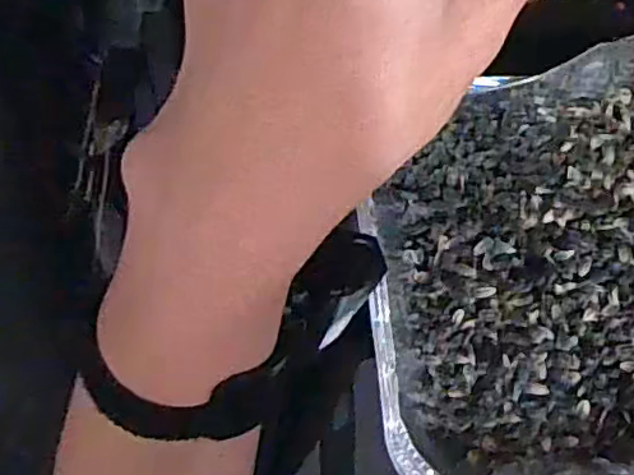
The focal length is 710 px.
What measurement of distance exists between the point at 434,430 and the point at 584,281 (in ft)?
0.34

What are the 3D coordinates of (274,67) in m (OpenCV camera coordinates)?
(-0.009, -0.040, 0.173)

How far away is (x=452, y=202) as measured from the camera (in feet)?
1.12

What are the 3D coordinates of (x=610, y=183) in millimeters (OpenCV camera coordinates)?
(143, -27, 328)

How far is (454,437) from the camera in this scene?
1.117 ft

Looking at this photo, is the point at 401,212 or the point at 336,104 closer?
the point at 336,104

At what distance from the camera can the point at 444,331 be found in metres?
0.34

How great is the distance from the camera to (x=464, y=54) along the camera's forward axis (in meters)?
0.18

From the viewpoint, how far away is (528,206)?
336mm

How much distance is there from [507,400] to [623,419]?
0.185ft

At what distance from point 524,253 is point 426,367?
7.3 cm

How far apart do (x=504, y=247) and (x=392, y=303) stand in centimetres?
6.2

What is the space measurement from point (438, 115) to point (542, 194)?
0.17 metres

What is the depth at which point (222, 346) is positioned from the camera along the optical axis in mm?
221

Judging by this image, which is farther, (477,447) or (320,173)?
(477,447)

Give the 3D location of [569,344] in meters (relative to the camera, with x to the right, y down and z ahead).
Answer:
(0.122, 0.051, 0.326)

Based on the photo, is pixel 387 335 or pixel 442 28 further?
pixel 387 335

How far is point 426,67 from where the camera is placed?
17.4 cm

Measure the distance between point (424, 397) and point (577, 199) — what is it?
12.2 centimetres

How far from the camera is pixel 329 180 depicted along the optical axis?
0.18 metres

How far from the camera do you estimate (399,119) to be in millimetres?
178
